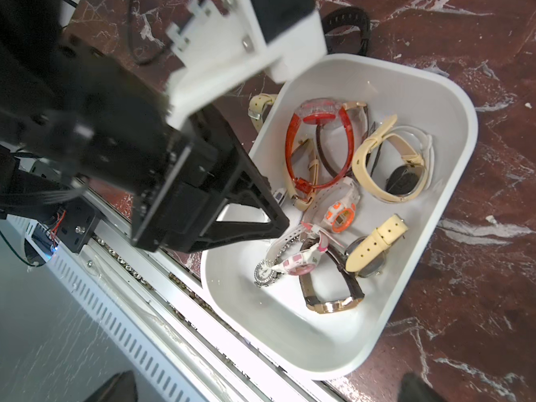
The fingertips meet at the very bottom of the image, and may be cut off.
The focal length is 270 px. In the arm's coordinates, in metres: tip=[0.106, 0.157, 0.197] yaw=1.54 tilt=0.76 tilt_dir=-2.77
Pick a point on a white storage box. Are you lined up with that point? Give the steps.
White storage box: pixel (318, 345)
Going straight down, the gripper lands at: (328, 330)
Offset right in the image: about -0.010 m
Offset up in the image: about -0.013 m
Image right, in the arm's axes = (cos(yaw), sin(yaw)) = (cos(1.54), sin(1.54)) = (0.031, 1.000)
Image up, in the arm's axes = (-sin(yaw), cos(yaw)) = (-1.000, 0.031)
Move = offset right * image right + offset up * image up = -0.010 * (0.031, 1.000) + (-0.013) * (-1.000, 0.031) = (0.013, -0.010) m
New position = tip + move = (0.106, 0.157) + (0.013, -0.010) = (0.119, 0.147) m
Length of the move = sqrt(0.013^2 + (-0.010)^2) = 0.016 m
Lined up (within 0.02 m)? 0.016 < 0.02, so yes
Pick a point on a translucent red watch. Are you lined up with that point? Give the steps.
Translucent red watch: pixel (318, 110)
Going straight down, the gripper lands at: (328, 330)
Offset right in the image: about 0.008 m, ignoring height (the point only appears left of the landing spot because of the viewpoint)
Offset up in the image: about 0.176 m
Image right, in the arm's axes = (cos(yaw), sin(yaw)) = (cos(1.54), sin(1.54)) = (0.031, 1.000)
Image up, in the arm's axes = (-sin(yaw), cos(yaw)) = (-1.000, 0.031)
Move = offset right * image right + offset up * image up = 0.008 * (0.031, 1.000) + 0.176 * (-1.000, 0.031) = (-0.176, 0.013) m
New position = tip + move = (0.106, 0.157) + (-0.176, 0.013) = (-0.070, 0.170) m
Length of the move = sqrt((-0.176)^2 + 0.013^2) = 0.176 m
Lined up (within 0.02 m)? 0.176 >= 0.02, so no
